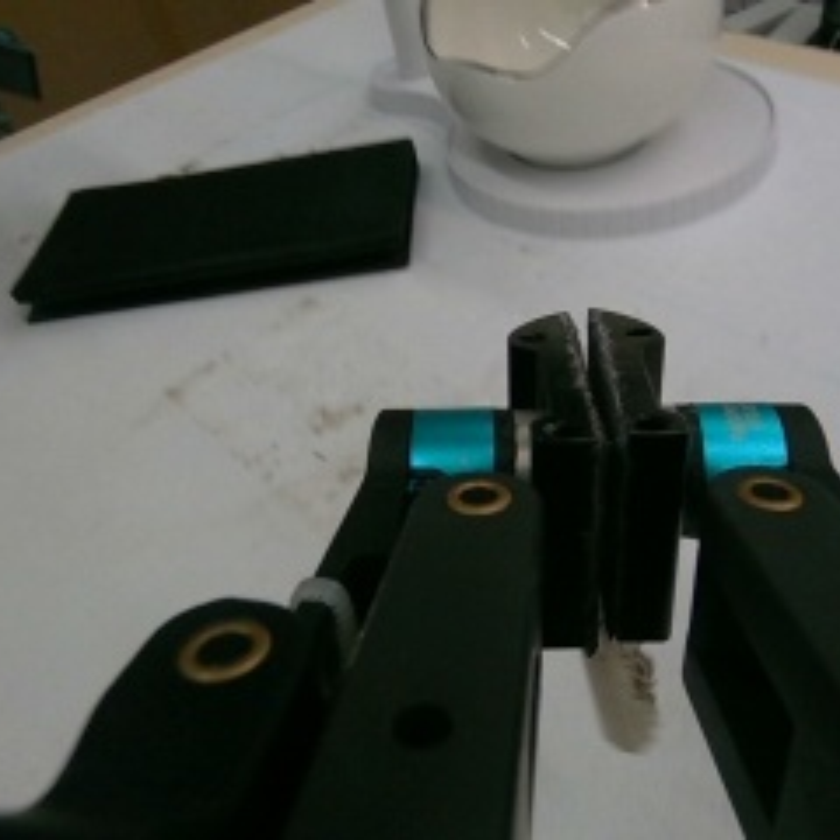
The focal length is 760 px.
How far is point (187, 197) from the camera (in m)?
0.38
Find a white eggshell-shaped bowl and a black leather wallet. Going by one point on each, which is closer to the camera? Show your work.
White eggshell-shaped bowl: at (572, 82), depth ≈ 30.3 cm
Black leather wallet: at (222, 222), depth ≈ 36.4 cm
Depths: 30.3 < 36.4
Closer: white eggshell-shaped bowl
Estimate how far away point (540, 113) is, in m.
0.32
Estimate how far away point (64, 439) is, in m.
0.30
